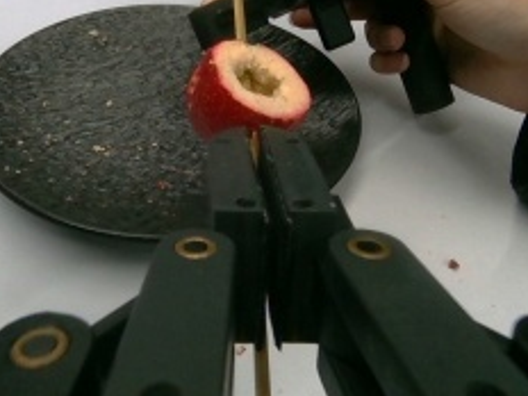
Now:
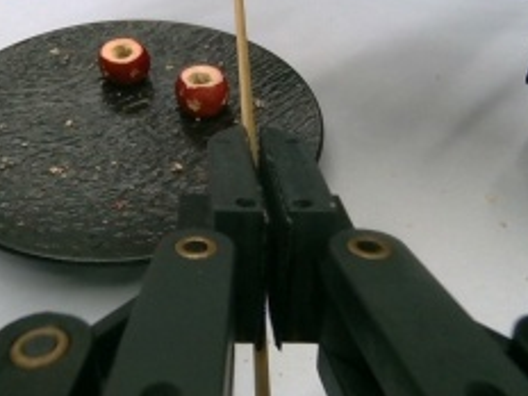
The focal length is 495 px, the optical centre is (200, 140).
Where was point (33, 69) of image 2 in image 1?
[72, 49]
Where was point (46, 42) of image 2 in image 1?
[85, 23]
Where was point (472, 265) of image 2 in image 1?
[505, 257]
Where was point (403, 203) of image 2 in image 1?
[437, 195]
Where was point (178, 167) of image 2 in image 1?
hidden
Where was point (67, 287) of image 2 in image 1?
[112, 262]
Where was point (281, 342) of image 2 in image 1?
on the gripper
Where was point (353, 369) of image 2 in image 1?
on the gripper
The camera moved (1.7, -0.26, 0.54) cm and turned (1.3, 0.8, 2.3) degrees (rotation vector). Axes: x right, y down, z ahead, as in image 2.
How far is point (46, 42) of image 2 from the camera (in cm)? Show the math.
Match in image 1: (85, 23)
Lens distortion: small
Corrected for the turn = (85, 23) rotated by (-1.3, -0.8, -2.3) degrees = (74, 39)
Parallax in x = 74 − 46 = 28 px
Pixels from centre = 74 − 200 = -126 px
Depth = (focal length × move right − pixels from centre × move ahead) / parallax = (495 × 1.7 − (-126) × 0.54) / 28 = (841.5 − (-68.04)) / 28 = 909.54 / 28 = 32.5 cm
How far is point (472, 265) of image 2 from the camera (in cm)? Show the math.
Match in image 1: (505, 257)
Lens distortion: small
Corrected for the turn = (505, 257) rotated by (-1.3, -0.8, -2.3) degrees = (502, 256)
Parallax in x = 502 − 472 = 30 px
Pixels from centre = 502 − 200 = 302 px
Depth = (focal length × move right − pixels from centre × move ahead) / parallax = (495 × 1.7 − 302 × 0.54) / 30 = (841.5 − 163.08) / 30 = 678.42 / 30 = 22.6 cm
